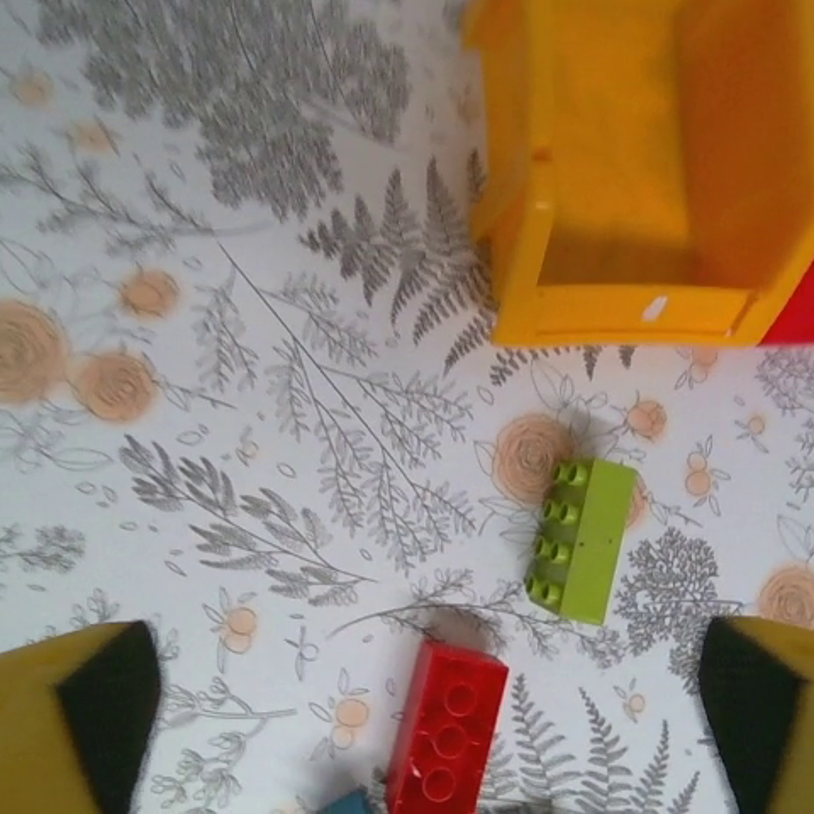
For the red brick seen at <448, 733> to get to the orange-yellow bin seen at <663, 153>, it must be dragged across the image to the right.
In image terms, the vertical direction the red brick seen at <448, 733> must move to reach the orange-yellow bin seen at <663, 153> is up.
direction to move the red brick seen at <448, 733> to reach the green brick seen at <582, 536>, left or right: right
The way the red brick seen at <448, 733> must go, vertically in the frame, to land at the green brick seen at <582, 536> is up.
